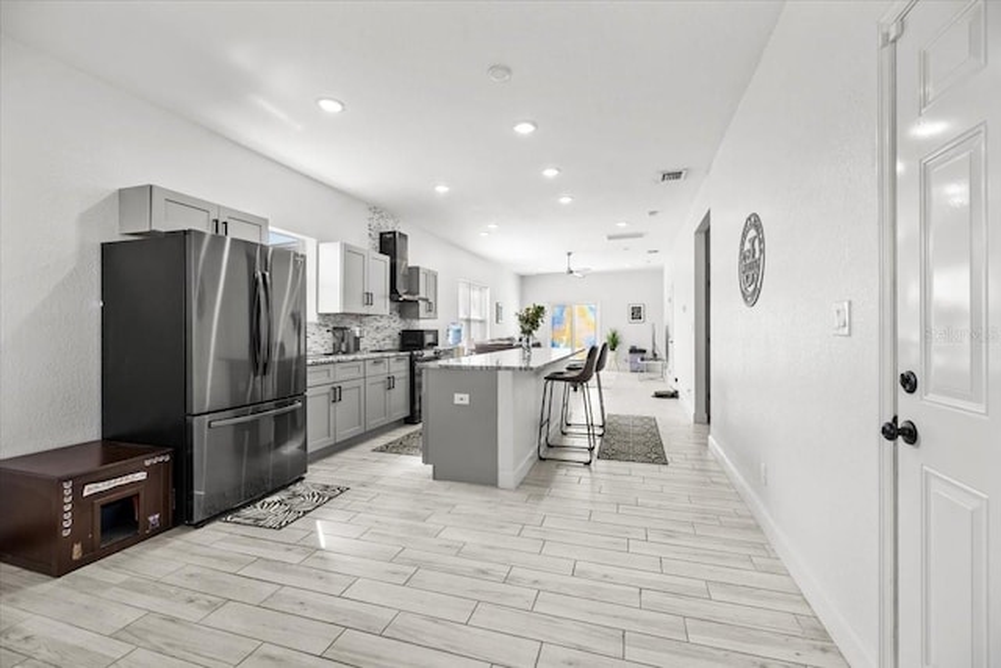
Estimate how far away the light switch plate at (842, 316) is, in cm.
171.0
